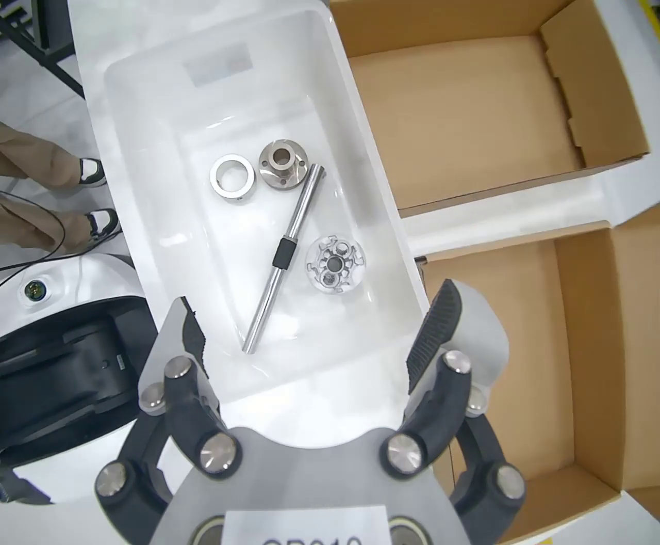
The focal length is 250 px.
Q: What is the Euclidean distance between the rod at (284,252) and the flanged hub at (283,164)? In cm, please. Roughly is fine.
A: 10
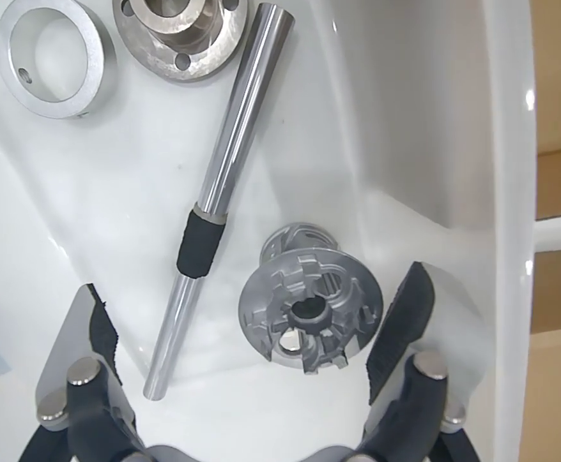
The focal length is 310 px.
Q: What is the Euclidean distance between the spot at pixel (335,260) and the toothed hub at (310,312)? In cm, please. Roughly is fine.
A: 2
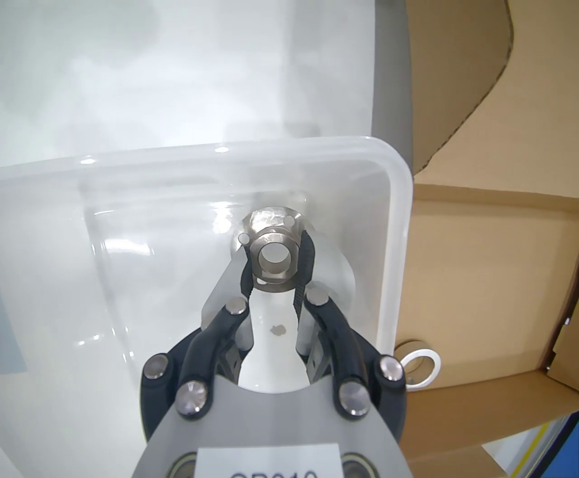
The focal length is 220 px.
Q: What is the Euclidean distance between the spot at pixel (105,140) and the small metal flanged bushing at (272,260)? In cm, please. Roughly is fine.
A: 15
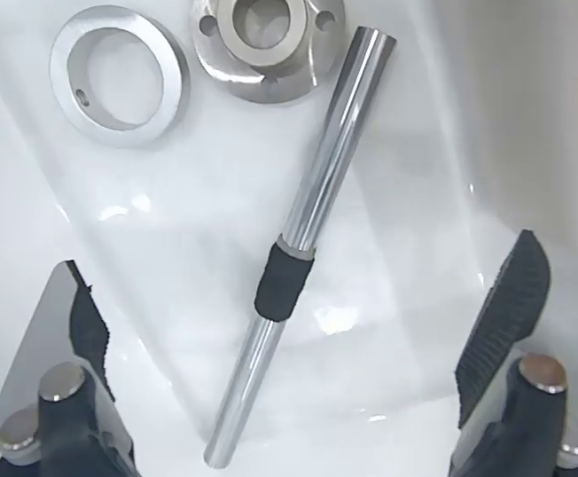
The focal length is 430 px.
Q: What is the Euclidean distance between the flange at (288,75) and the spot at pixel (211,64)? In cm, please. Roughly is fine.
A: 3
